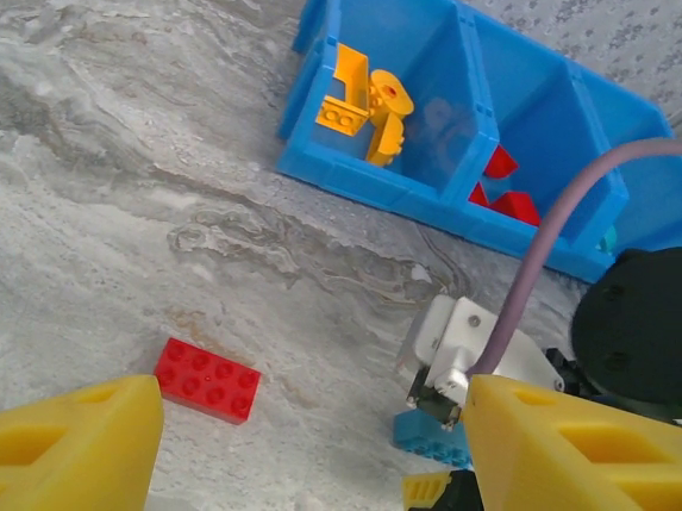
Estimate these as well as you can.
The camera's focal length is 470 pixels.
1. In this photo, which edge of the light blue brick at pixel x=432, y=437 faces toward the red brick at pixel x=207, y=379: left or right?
left
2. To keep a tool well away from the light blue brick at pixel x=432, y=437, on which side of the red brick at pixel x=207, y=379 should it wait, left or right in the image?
left
